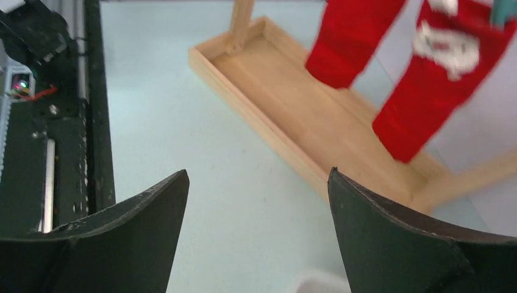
Input: Okay, so there's the red sock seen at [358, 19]. Is the teal clothespin closer to the camera than that, or farther?
1) closer
2) farther
Output: 1
Input: Getting the red sock to the teal clothespin means moving it which way on screen, right or left?
1) right
2) left
Output: 1
